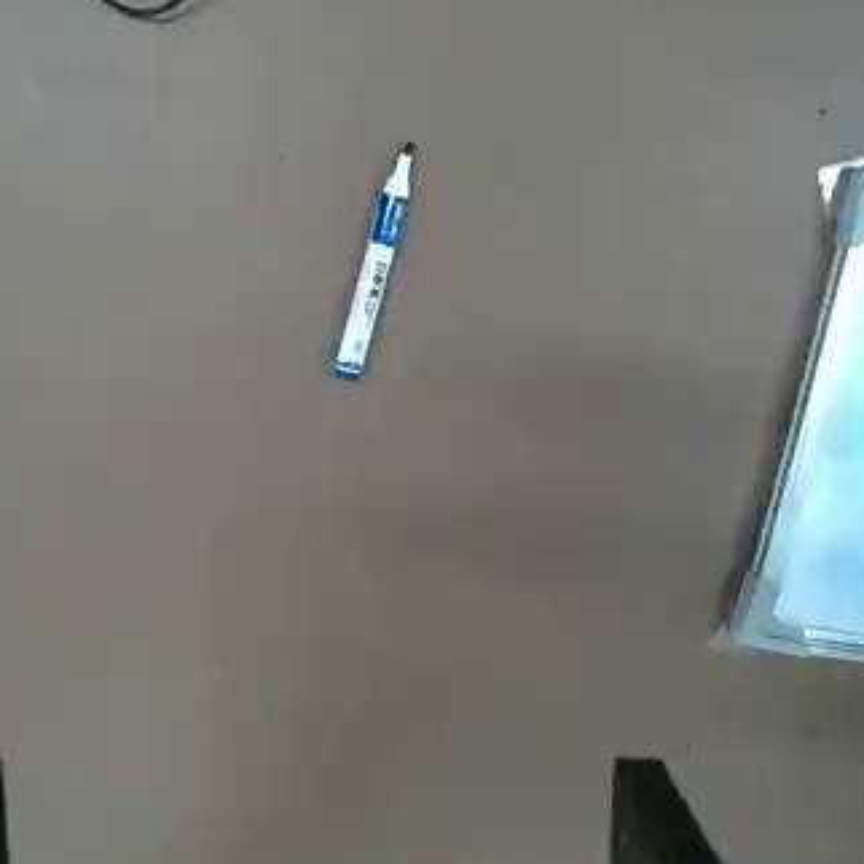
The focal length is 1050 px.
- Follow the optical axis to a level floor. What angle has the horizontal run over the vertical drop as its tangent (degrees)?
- Approx. 13 degrees
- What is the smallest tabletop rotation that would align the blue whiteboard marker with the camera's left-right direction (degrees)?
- Approx. 73 degrees
